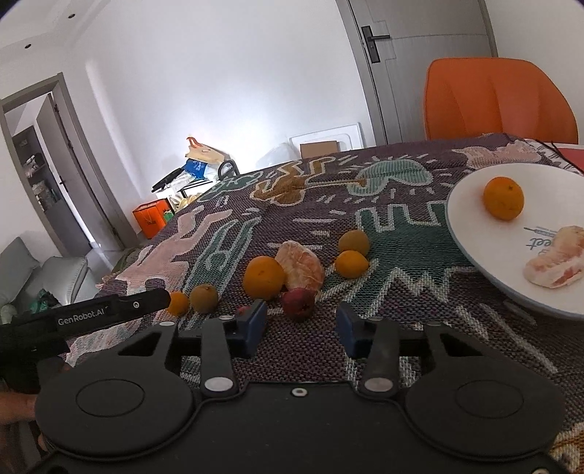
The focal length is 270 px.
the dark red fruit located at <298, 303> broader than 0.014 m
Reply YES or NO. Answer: YES
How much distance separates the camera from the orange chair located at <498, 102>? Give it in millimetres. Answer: 523 mm
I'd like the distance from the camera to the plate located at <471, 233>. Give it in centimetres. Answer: 18.4 cm
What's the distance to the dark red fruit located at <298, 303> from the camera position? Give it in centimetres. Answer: 19.8 cm
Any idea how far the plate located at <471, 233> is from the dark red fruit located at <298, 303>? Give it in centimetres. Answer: 14.6 cm
